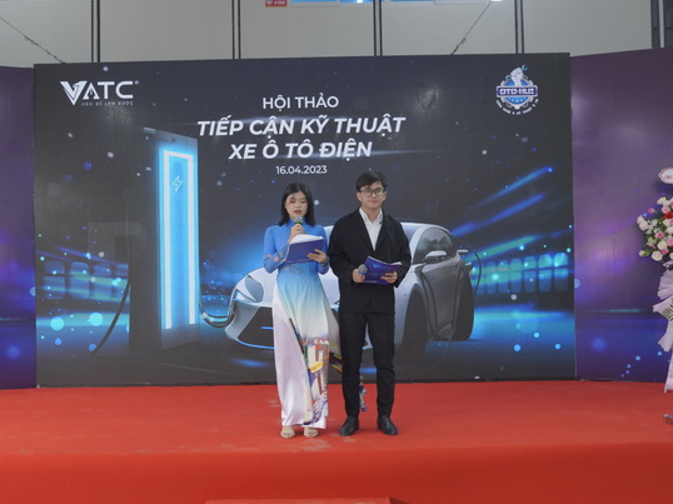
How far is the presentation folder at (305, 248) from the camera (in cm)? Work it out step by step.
Endpoints: (288, 247), (323, 247)
Real size ≈ 22.4 cm
Size in the image = 323 - 288 = 35 px
Focal length ≈ 830 px
Depth = focal length * real size / size in the image = 830 * 22.4 / 35 = 531.2 cm
